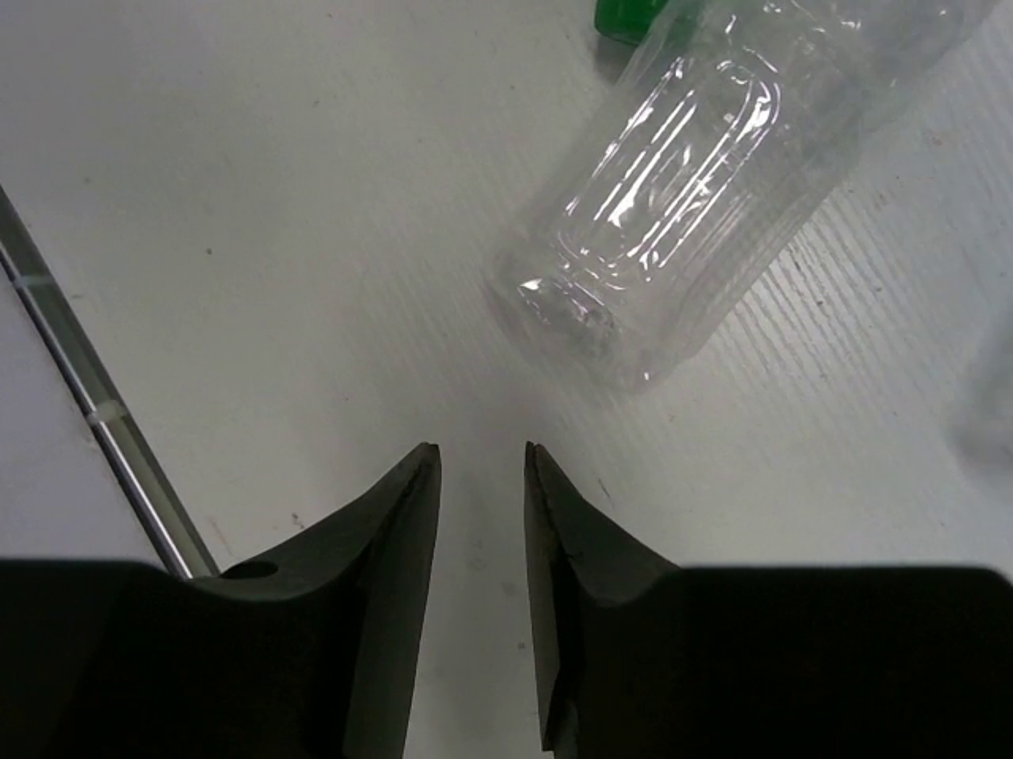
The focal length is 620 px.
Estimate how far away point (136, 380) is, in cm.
24.9
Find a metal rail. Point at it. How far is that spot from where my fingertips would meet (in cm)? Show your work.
Where the fingertips would meet: pixel (480, 458), depth ≈ 14.9 cm
Metal rail: pixel (95, 396), depth ≈ 25.2 cm
Ahead = object depth - fingertip depth = 25.2 - 14.9 = 10.3 cm
Right of the fingertips ≈ -16.3 cm
Down from the fingertips ≈ -1.4 cm
Total distance = sqrt(ahead^2 + right^2 + down^2) = sqrt(10.3^2 + (-16.3)^2 + (-1.4)^2) = 19.3 cm
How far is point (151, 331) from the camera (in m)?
0.245
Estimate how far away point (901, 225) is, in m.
0.187
